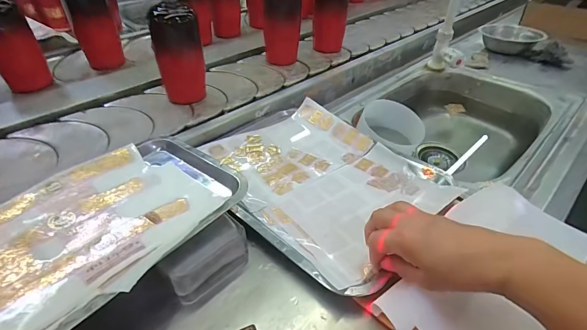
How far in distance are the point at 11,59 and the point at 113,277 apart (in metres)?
0.532

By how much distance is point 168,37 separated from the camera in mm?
548

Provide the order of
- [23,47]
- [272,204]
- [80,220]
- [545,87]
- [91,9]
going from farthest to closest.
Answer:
[545,87] → [91,9] → [23,47] → [272,204] → [80,220]

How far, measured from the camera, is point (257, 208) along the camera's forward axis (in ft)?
1.465

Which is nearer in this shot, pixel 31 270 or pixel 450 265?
pixel 450 265

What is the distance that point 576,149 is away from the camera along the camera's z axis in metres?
0.559

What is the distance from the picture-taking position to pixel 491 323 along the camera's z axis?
0.330 metres

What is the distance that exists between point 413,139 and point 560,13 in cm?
83.4

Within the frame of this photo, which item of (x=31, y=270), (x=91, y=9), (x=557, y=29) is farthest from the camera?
(x=557, y=29)

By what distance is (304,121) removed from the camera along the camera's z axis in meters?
0.612

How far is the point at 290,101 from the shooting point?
64.8 centimetres

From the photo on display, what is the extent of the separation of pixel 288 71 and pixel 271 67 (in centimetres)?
4.4

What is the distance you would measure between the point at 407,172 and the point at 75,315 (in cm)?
43.5

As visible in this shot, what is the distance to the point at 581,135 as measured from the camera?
23.33 inches

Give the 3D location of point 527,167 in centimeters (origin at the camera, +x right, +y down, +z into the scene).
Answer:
(37.0, 0.4, 51.9)

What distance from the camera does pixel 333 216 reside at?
433 mm

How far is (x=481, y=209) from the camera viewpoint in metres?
0.419

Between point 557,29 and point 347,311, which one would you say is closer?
point 347,311

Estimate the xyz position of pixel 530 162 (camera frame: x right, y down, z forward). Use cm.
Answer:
(38.3, -0.5, 53.1)

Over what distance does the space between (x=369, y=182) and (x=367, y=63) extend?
0.401 m

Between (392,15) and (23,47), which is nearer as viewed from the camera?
(23,47)

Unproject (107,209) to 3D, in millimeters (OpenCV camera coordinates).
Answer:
(-217, 52, 383)

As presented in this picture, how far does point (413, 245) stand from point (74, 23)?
2.399ft
